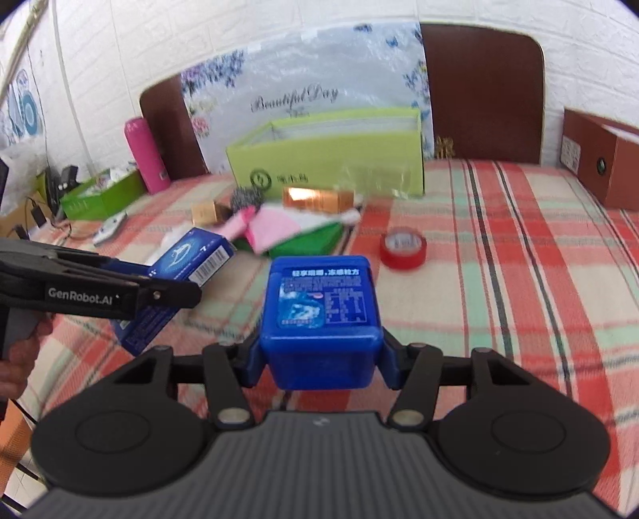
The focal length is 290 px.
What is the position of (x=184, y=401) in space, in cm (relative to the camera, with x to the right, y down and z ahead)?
(-10.5, 11.1, 19.4)

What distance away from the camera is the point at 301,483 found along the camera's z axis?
39mm

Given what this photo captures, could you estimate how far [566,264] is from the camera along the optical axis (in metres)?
0.231

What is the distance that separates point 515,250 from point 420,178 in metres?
0.150

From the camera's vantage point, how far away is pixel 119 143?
2.236 ft

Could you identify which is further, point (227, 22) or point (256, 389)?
point (227, 22)

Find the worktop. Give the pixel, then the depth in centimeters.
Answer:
(519,260), 25.2 centimeters

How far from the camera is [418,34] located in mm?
354

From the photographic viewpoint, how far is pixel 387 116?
0.451 meters

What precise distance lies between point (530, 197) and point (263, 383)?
392 mm

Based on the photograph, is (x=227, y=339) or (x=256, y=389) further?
(x=227, y=339)

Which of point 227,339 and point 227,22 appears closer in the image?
point 227,339

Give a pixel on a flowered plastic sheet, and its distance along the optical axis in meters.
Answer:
[303,80], 0.457 meters

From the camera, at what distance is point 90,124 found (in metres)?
0.662

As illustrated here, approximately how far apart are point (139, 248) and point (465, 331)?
0.454 meters

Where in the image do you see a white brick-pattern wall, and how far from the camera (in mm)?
[359,15], 376 mm

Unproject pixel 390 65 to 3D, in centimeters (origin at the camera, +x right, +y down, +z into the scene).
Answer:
(11.5, -31.4, 40.1)

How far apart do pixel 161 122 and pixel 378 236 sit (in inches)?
23.53

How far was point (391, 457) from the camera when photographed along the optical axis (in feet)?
0.146

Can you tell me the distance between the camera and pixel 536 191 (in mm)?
332
